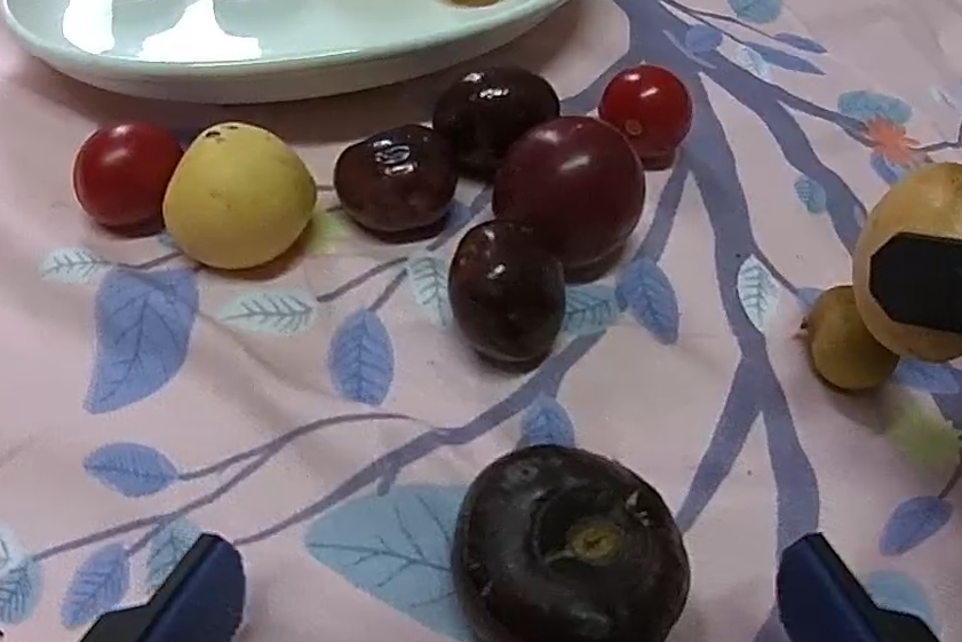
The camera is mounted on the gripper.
1. Hey, in this wrist-cam shot, is the tan fruit at (x=848, y=357) down or up from the dark purple round fruit at (x=396, y=182)?
a. down
b. up
a
2. Tell me which way the tan fruit at (x=848, y=357) should move sideways to be centred in the frame.
a. left
b. right
a
3. Which horizontal direction in the frame leads the dark purple round fruit at (x=396, y=182) to the tan fruit at (x=848, y=357)?
a. right
b. left
a
4. With the white plate at (x=193, y=32) as the goal, is the required motion of the tan fruit at (x=848, y=357) to the left or to the right in the image?
a. left
b. right
a
